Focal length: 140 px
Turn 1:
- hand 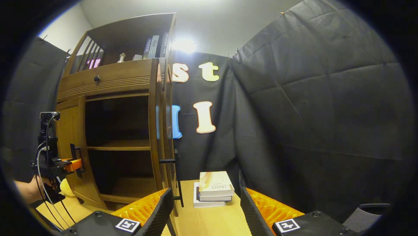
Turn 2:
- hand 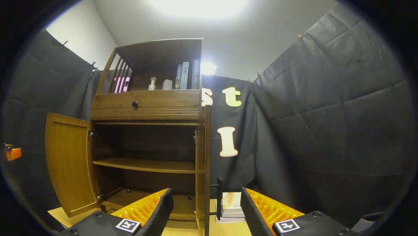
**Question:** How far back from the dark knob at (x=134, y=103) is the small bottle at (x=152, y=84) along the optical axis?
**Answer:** Roughly 31.0 cm.

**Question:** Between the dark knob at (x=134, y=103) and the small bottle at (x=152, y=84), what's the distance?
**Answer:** Roughly 36.5 cm.

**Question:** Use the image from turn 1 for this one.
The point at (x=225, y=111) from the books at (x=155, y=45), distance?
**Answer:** Roughly 92.2 cm.

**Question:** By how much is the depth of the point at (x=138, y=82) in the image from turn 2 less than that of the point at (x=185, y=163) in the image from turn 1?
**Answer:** 24.1 cm.

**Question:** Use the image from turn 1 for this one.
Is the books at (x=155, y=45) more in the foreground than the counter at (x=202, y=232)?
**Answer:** No.

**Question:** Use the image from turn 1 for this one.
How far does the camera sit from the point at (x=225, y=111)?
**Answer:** Roughly 134.1 cm.

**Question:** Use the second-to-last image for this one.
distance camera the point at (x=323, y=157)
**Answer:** Roughly 39.5 cm.

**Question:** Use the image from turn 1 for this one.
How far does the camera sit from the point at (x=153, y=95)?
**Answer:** Roughly 20.5 cm.

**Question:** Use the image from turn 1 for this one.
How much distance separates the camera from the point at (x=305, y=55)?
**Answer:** Roughly 46.8 cm.

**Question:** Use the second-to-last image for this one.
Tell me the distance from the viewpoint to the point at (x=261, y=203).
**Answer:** Roughly 9.2 cm.

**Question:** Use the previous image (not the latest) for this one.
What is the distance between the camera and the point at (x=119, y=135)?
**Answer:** Roughly 72.7 cm.

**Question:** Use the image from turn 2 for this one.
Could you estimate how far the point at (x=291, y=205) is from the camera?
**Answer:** Roughly 64.5 cm.

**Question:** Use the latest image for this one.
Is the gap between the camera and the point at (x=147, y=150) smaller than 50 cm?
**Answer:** No.

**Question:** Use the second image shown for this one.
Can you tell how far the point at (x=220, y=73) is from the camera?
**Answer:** Roughly 165.7 cm.

